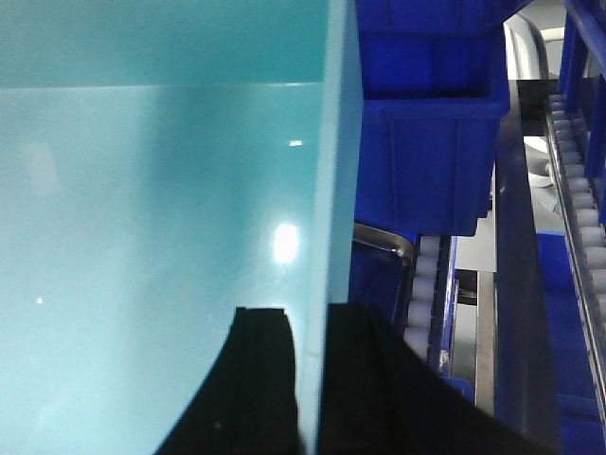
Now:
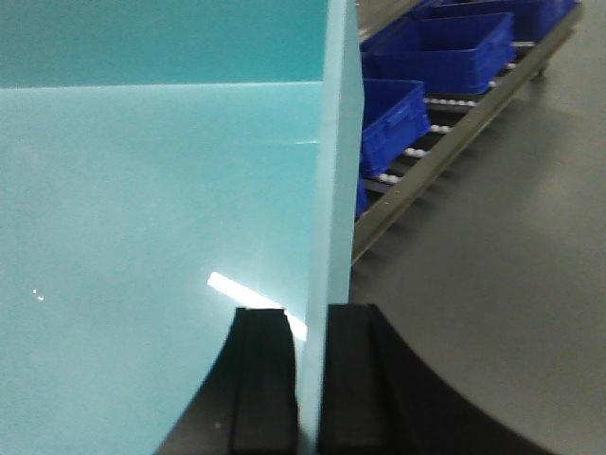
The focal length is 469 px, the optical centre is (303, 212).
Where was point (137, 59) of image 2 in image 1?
[134, 54]
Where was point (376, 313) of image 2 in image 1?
on the gripper
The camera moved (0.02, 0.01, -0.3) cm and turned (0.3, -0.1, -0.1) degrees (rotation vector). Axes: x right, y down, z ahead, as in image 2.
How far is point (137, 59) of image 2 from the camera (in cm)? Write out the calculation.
Match in image 1: (134, 54)
Lens distortion: small
Corrected for the turn = (134, 54) rotated by (-0.3, 0.1, 0.1) degrees = (135, 57)
Disparity in x = 135 - 137 = -2 px, too small to triangulate
Depth ≈ 24.5 cm
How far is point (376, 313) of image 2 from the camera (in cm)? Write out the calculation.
Match in image 1: it moves with the camera, so can't triangulate
Depth ≈ 10.5 cm
